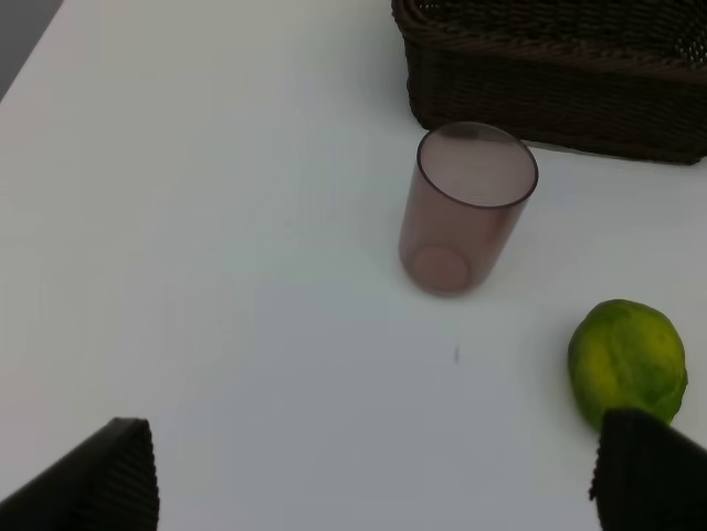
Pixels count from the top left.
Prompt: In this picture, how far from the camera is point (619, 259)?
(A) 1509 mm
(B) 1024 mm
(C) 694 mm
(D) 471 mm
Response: (D) 471 mm

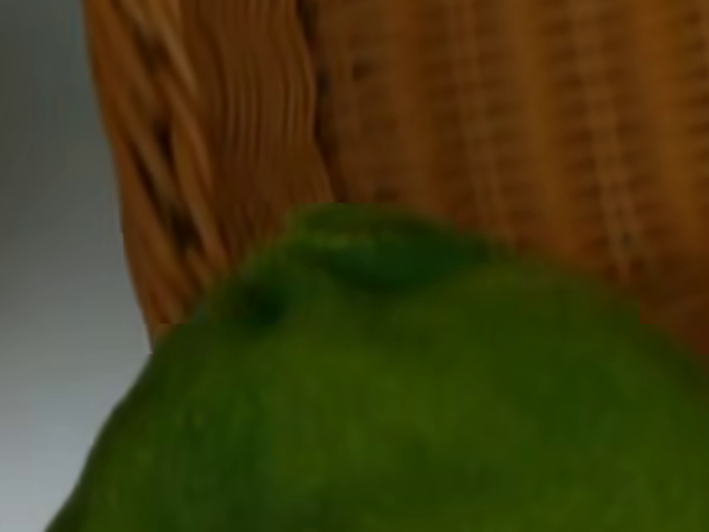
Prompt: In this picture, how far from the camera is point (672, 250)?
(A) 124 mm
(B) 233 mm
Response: (B) 233 mm

